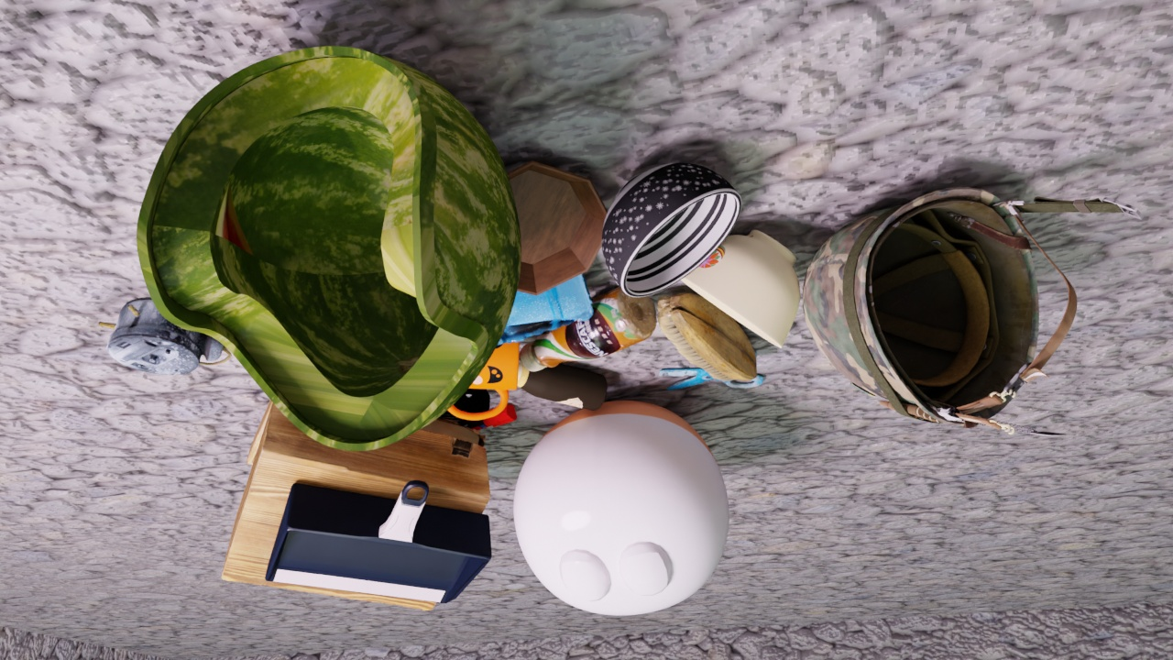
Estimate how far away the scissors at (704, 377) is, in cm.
101.2
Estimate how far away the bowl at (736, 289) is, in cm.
76.3
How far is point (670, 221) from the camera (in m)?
0.654
